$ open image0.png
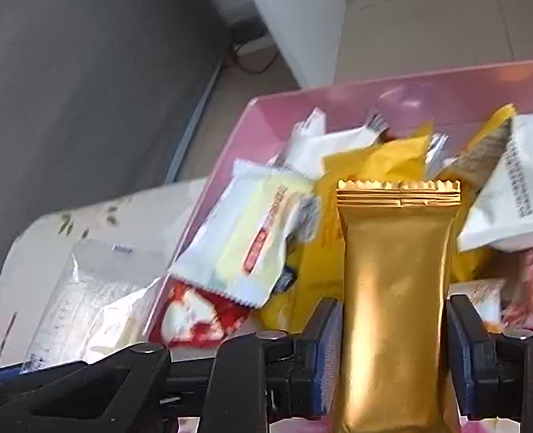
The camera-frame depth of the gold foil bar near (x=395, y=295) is 14 cm.
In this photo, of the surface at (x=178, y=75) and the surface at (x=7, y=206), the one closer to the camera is the surface at (x=7, y=206).
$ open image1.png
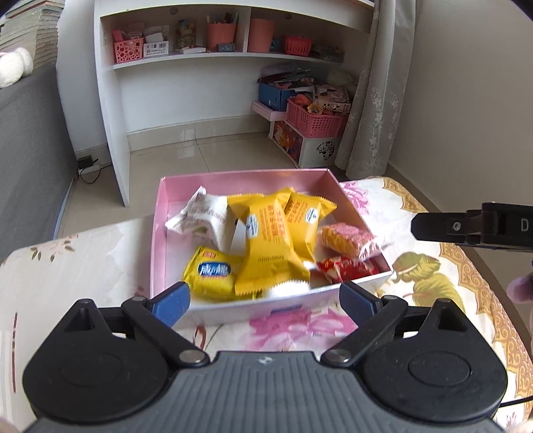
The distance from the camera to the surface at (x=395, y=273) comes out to 30 cm.
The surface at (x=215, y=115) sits 110 cm from the camera.
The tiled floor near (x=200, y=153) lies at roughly 105 cm from the camera.
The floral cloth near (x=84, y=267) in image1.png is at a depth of 25 cm.
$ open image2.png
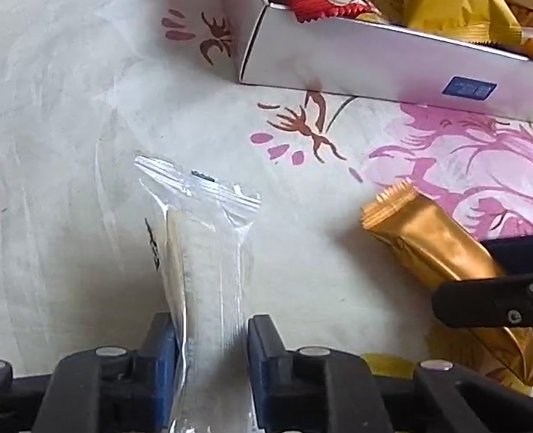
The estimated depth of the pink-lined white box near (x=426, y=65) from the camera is 27 cm.
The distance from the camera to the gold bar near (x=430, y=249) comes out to 21 cm.
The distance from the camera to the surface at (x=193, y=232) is 16 cm.
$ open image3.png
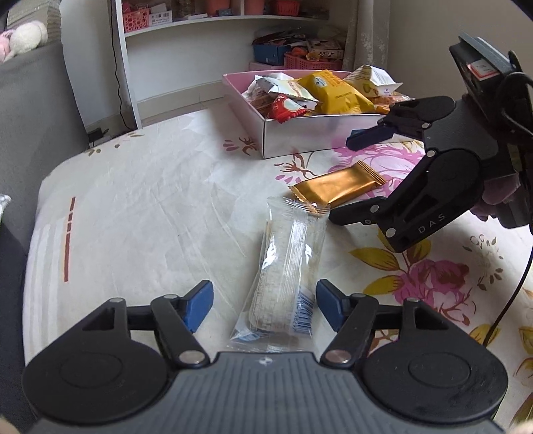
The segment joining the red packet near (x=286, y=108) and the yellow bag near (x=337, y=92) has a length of 9 cm.
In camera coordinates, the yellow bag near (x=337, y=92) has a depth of 27 cm.
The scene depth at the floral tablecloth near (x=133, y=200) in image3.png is 22 cm.
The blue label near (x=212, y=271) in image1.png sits 25 cm from the camera.
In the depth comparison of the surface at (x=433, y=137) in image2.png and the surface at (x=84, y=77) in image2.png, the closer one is the surface at (x=84, y=77) in image2.png.
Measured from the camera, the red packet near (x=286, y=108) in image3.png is 23 cm away.
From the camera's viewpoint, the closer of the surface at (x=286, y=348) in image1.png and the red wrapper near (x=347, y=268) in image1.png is the surface at (x=286, y=348) in image1.png.
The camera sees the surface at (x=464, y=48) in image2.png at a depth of 26 cm.
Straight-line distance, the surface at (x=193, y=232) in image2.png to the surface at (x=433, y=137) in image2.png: 17 cm.
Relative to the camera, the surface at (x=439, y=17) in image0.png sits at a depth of 102 cm.
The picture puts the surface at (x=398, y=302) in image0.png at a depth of 14 cm.
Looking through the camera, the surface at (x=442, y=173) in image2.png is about 27 cm away.
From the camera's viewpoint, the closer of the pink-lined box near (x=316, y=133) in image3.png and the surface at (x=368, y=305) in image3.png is the surface at (x=368, y=305) in image3.png.
